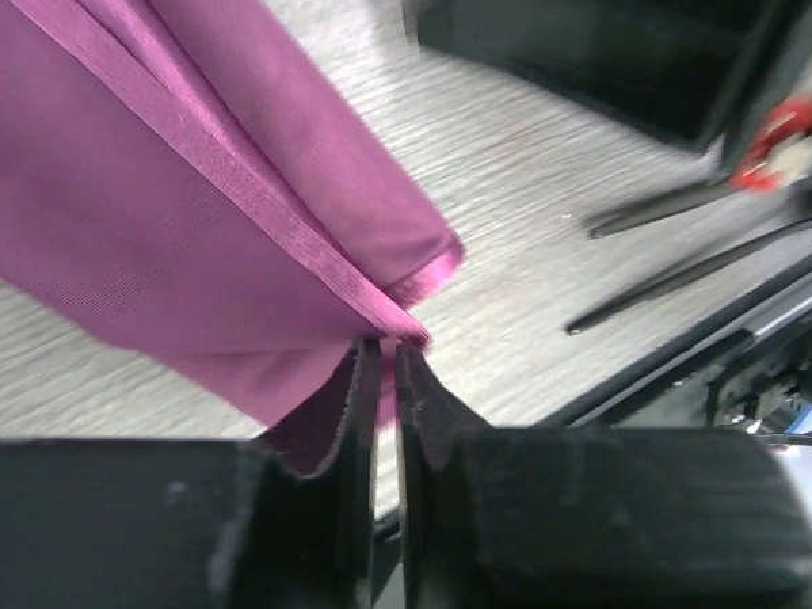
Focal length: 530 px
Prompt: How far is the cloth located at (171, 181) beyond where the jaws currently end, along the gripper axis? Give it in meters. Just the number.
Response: 0.014

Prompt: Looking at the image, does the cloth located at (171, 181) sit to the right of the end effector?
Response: no

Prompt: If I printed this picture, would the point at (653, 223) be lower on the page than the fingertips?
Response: no

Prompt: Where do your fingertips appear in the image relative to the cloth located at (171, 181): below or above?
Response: below

